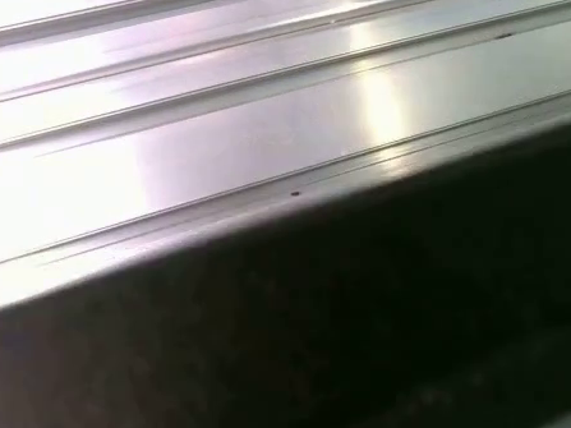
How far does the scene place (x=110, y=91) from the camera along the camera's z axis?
19.0 centimetres

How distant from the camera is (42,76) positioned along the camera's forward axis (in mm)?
187

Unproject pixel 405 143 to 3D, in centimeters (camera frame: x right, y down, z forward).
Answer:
(4.8, -2.8, 19.9)

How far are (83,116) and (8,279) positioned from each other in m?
0.062

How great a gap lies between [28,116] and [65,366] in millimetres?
101

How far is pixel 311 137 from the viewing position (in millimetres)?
197

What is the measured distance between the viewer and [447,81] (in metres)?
0.204

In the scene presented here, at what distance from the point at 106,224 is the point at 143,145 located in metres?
0.032

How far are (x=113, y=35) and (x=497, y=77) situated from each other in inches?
6.11

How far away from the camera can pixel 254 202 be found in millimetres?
192

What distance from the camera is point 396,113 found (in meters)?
0.201

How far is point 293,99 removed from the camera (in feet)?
0.649

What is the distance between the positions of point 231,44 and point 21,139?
8.3cm

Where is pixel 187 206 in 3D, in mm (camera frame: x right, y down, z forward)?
(-36, -3, 191)

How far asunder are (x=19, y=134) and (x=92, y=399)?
0.345 ft

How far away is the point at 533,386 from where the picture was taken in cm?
14.2

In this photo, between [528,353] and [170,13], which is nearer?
[528,353]

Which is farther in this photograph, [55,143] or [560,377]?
[55,143]

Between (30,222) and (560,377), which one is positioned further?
(30,222)

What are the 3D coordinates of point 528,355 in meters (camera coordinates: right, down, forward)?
(0.070, 0.041, 0.142)

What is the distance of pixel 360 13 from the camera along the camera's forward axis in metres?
0.202
